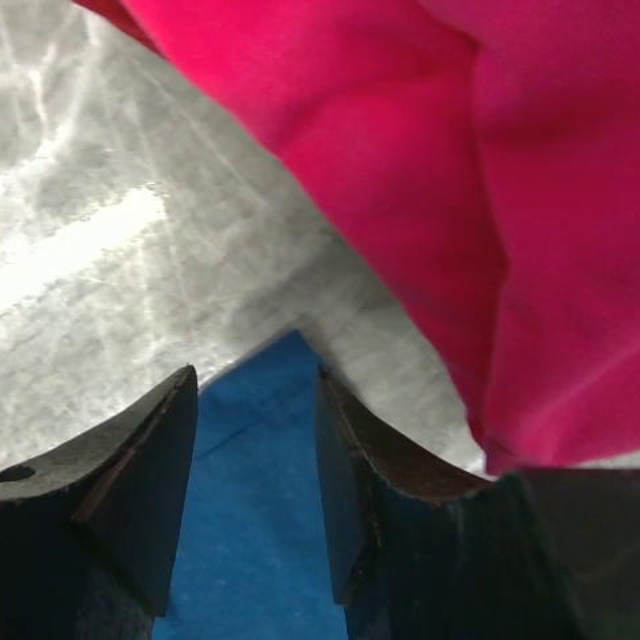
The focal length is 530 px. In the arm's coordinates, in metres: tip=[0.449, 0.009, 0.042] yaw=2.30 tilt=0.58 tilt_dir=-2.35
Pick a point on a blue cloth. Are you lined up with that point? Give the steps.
Blue cloth: at (251, 579)
Going straight down, the gripper lands at: (260, 347)
Gap right in the picture ≈ -0.004 m
Gap up in the picture ≈ -0.099 m
Picture right, in the arm's axes = (cos(yaw), sin(yaw)) = (cos(2.30), sin(2.30)) = (-0.666, 0.746)
Picture up, in the arm's axes = (-sin(yaw), cos(yaw)) = (-0.746, -0.666)
Move = gap right × picture right + gap up × picture up = -0.004 × (-0.666, 0.746) + (-0.099) × (-0.746, -0.666) = (0.077, 0.063) m
Target = tip + move = (0.449, 0.009) + (0.077, 0.063) = (0.526, 0.072) m
Length of the move = √(0.077² + 0.063²) = 0.099 m
Lined up (within 0.02 m)? 0.099 ≥ 0.02, so no
